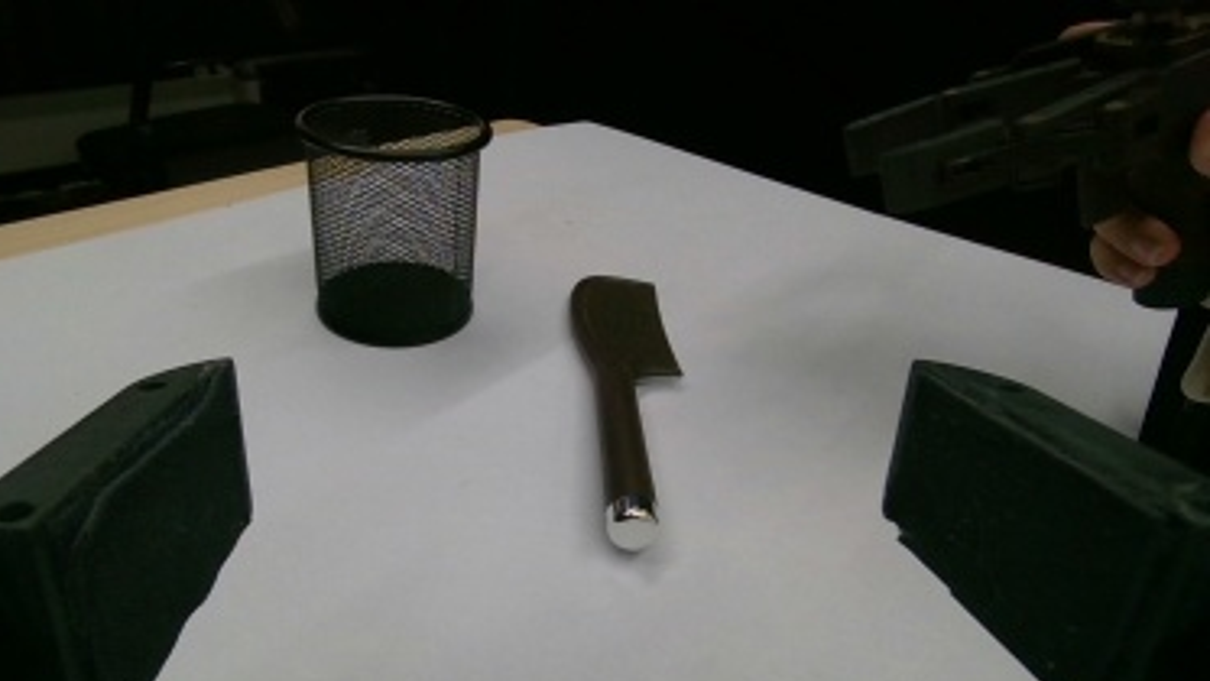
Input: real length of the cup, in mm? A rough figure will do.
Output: 128 mm
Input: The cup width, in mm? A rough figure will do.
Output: 76 mm
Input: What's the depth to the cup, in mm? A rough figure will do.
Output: 309 mm
